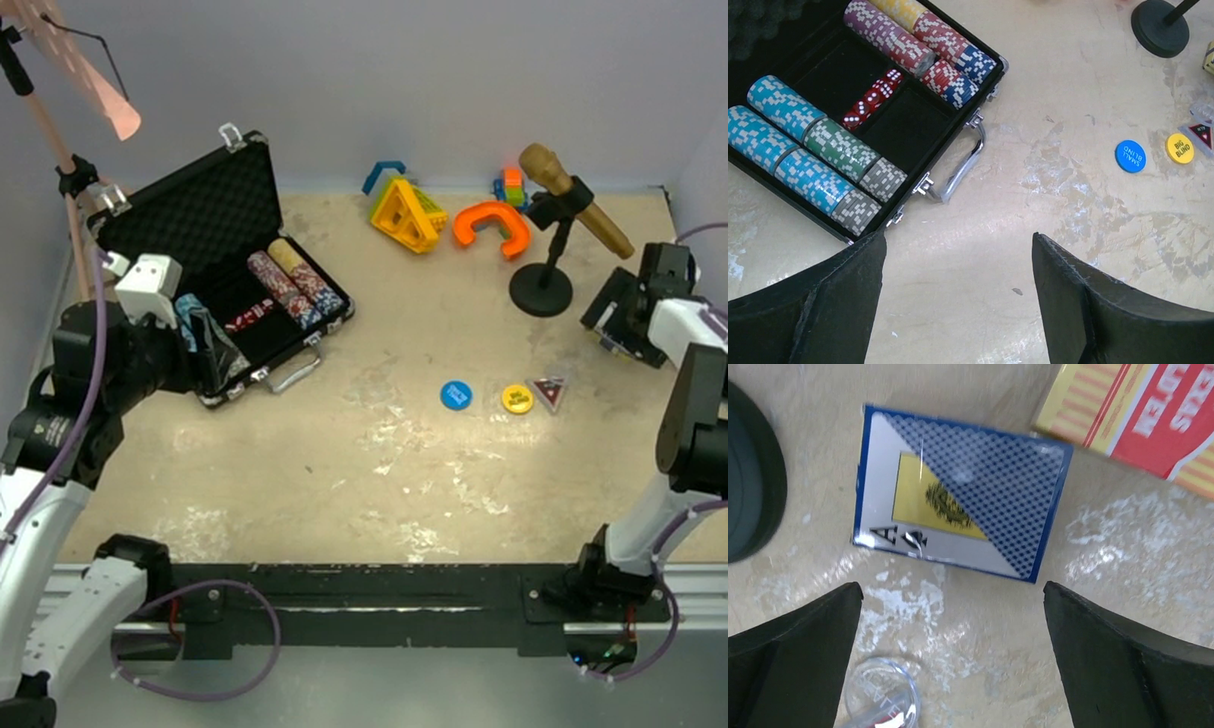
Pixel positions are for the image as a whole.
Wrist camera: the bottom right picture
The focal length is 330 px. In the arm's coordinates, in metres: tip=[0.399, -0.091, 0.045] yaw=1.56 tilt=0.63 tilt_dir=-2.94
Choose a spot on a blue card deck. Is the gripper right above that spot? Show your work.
Blue card deck: at (960, 512)
Spot straight below the gripper: (959, 585)
Error right in the image ≈ 0.004 m
Error up in the image ≈ 0.043 m
Image right, in the arm's axes = (cos(yaw), sin(yaw)) = (cos(1.56), sin(1.56)) = (0.011, 1.000)
Image up, in the arm's axes = (-sin(yaw), cos(yaw)) = (-1.000, 0.011)
Move = error right × image right + error up × image up = 0.004 × (0.011, 1.000) + 0.043 × (-1.000, 0.011) = (-0.043, 0.004) m
New position = tip + move = (0.399, -0.091) + (-0.043, 0.004) = (0.356, -0.087) m
Distance to move = √((-0.043)² + 0.004²) = 0.043 m
Lined up (within 0.02 m)? 0.043 ≥ 0.02, so no
